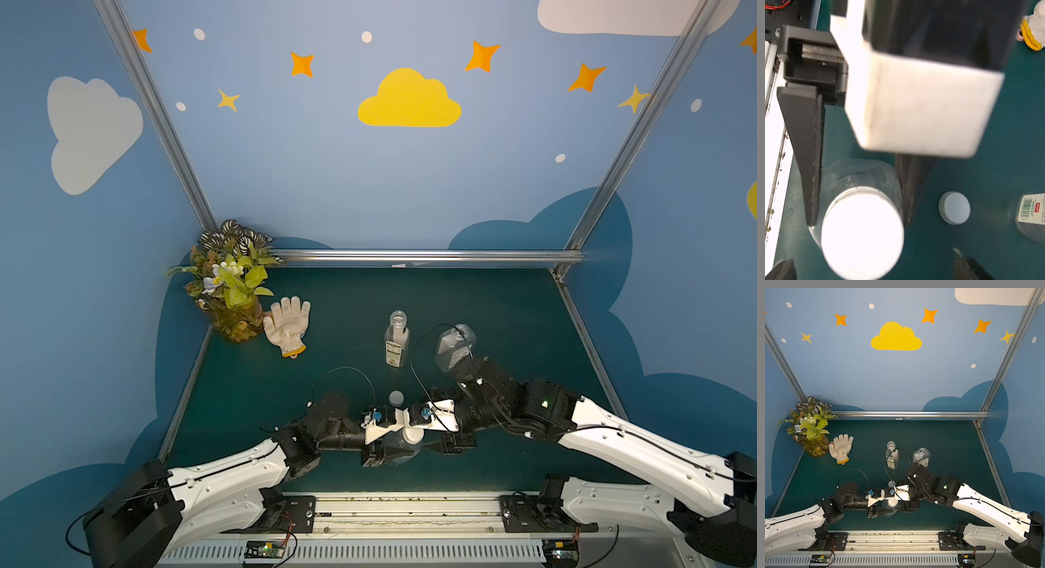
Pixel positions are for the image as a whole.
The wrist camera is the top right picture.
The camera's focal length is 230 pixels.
The distance from the camera to the white cap at (862, 239) comes out to 104 mm.
The depth at the loose cap at (954, 207) is 306 mm.
Edge to edge, the loose cap at (954, 207) spans 45 mm.
